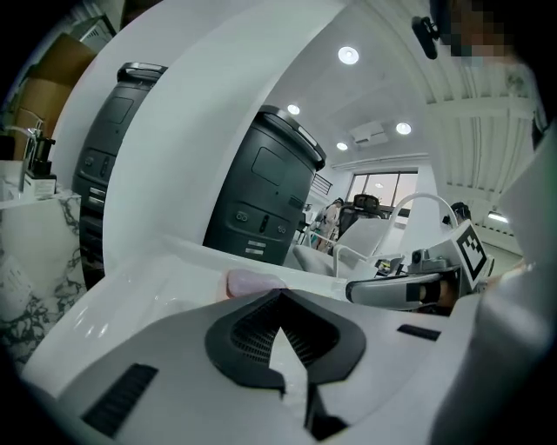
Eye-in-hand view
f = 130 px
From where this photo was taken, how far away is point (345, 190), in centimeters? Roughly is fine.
675
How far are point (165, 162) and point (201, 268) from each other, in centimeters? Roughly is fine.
19
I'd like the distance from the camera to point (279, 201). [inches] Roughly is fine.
25
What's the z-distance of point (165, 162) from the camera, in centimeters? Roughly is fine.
17
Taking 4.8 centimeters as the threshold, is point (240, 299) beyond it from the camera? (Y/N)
Y
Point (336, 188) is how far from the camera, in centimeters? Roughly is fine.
680
